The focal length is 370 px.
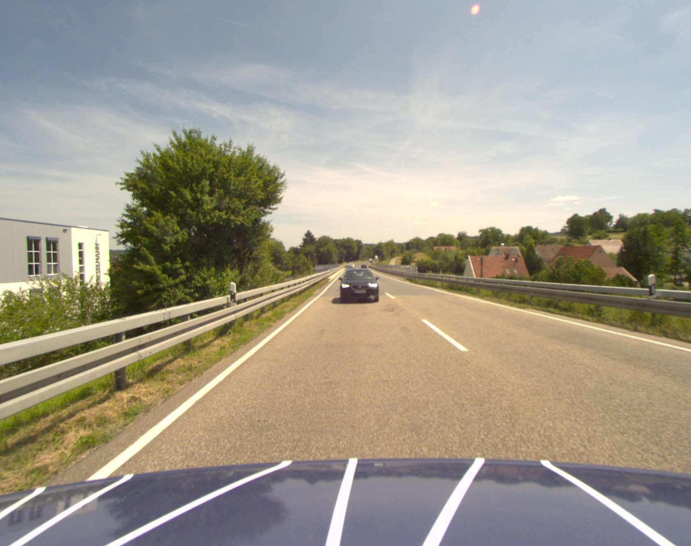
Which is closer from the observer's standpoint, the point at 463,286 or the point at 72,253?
the point at 463,286

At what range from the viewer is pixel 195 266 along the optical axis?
19244mm

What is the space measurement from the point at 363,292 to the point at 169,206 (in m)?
10.3

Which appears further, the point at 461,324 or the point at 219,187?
the point at 219,187

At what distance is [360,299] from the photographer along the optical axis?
19.1 m

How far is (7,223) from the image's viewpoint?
47.4 metres

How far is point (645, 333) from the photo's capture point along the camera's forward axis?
850cm

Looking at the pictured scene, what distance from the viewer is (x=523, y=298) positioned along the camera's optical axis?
50.1ft

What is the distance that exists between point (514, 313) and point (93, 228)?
68671 mm

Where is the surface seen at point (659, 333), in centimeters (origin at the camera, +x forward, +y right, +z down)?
(842, 721, 138)

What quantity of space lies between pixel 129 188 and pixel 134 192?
3.12m

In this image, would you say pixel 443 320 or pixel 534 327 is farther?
pixel 443 320

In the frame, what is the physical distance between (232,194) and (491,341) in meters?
15.8

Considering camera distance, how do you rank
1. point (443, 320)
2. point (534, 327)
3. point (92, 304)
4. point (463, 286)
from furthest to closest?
point (463, 286) → point (92, 304) → point (443, 320) → point (534, 327)

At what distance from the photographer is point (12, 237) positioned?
157 ft

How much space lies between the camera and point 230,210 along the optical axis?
19.7 metres

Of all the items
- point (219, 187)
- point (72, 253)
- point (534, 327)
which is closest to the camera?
point (534, 327)

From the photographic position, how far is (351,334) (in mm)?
9343

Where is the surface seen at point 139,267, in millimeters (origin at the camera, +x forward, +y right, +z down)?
(16645, -9012, -243)

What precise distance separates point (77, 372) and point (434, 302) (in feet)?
47.2

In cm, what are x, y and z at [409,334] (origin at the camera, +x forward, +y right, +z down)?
(921, 158, 150)

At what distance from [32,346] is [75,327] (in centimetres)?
159

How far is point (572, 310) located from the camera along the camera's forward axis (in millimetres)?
11930
